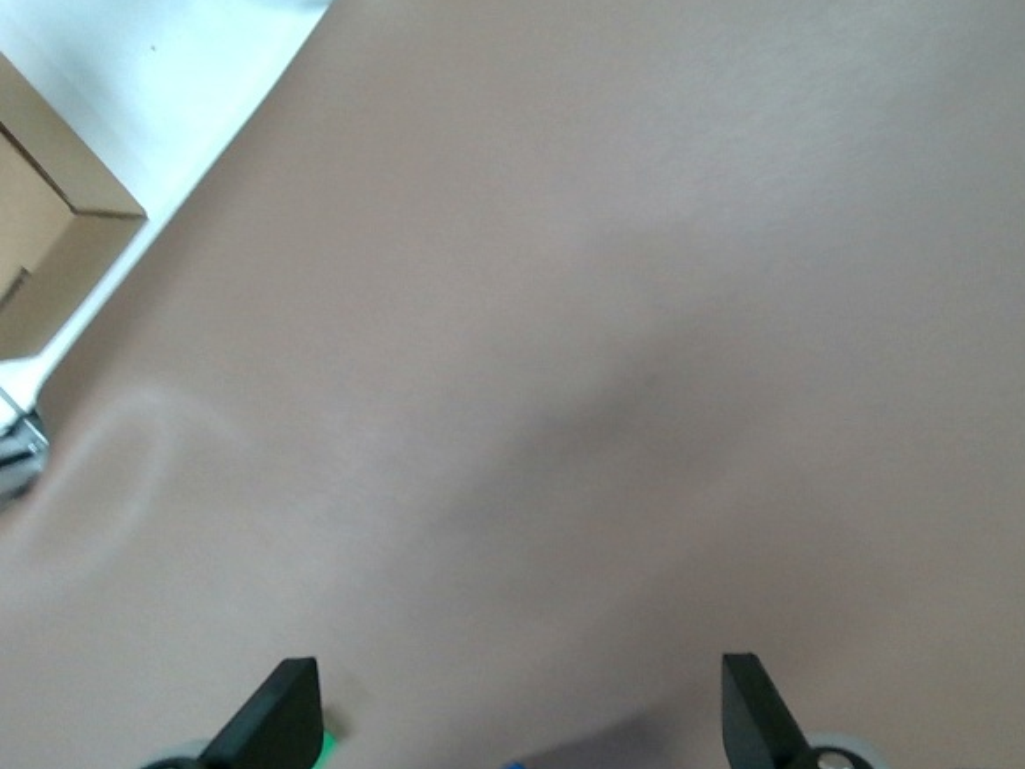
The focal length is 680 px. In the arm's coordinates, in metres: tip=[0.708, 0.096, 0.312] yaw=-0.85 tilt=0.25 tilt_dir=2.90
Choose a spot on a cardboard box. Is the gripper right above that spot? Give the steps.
Cardboard box: at (67, 213)
Where the gripper would land: (642, 388)
Error right in the picture: about -0.353 m
Error up in the picture: about 0.117 m
Picture right, in the arm's axes = (cos(yaw), sin(yaw)) = (cos(-0.85), sin(-0.85)) = (0.660, -0.751)
Picture up, in the arm's axes = (-sin(yaw), cos(yaw)) = (0.751, 0.660)
Move = error right * picture right + error up * picture up = -0.353 * (0.660, -0.751) + 0.117 * (0.751, 0.660) = (-0.145, 0.342) m
Target = tip + move = (0.708, 0.096) + (-0.145, 0.342) = (0.563, 0.438) m
Distance to move = sqrt((-0.145)^2 + 0.342^2) = 0.371 m
Lined up (within 0.02 m)? 0.371 >= 0.02, so no
